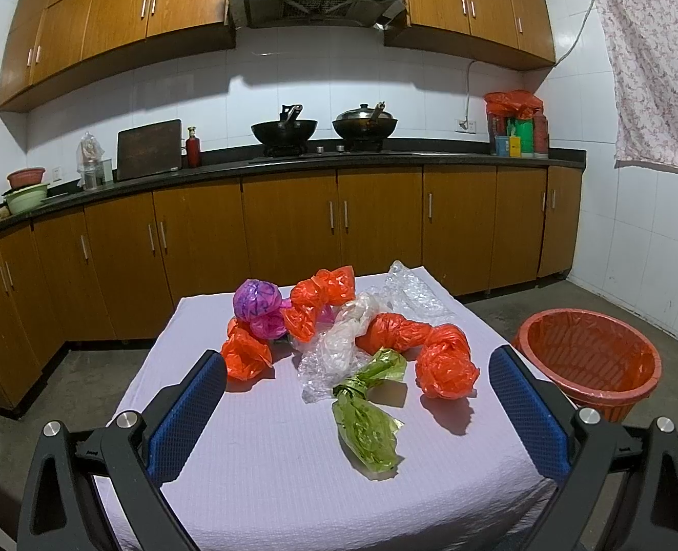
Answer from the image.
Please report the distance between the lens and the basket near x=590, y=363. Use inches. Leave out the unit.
18.9
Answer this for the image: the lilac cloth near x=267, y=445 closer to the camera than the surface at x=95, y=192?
yep
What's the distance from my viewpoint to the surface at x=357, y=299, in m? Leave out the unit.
0.426
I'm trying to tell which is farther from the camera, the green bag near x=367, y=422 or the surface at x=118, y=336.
surface at x=118, y=336
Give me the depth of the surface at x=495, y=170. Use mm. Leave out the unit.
1325
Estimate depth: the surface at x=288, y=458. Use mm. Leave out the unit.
287
